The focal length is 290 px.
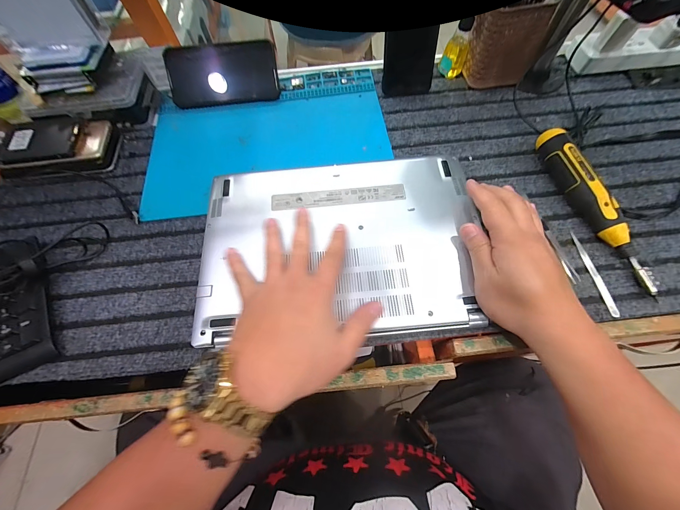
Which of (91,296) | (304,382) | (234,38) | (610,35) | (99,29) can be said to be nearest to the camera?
(304,382)

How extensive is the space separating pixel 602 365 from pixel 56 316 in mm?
546

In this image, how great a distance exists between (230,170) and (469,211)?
0.316 metres

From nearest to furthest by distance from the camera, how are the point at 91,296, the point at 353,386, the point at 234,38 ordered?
the point at 353,386 < the point at 91,296 < the point at 234,38

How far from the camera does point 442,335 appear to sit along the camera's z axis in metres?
0.303

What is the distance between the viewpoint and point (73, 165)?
0.394 m

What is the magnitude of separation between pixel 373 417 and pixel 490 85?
0.938 meters

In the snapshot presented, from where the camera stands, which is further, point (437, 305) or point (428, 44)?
point (428, 44)

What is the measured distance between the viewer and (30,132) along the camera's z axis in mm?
398

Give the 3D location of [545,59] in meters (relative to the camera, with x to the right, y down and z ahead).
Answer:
(0.309, -0.295, 0.431)

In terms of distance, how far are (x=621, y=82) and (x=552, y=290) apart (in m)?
0.432

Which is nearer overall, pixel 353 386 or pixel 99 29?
pixel 353 386

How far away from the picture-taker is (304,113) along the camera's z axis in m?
0.439

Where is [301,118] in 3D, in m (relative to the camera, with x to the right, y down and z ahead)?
(-0.059, -0.207, 0.434)

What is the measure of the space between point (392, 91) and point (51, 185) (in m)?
0.511

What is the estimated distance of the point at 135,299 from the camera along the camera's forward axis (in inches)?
13.06

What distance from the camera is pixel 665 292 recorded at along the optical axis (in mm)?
309

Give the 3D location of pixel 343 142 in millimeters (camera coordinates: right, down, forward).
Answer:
(6, -161, 412)

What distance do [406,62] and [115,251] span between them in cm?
47.6

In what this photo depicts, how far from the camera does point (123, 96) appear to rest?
400mm

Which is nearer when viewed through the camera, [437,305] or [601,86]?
[437,305]

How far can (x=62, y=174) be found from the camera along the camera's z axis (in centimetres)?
39.4

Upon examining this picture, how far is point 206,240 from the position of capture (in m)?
0.333
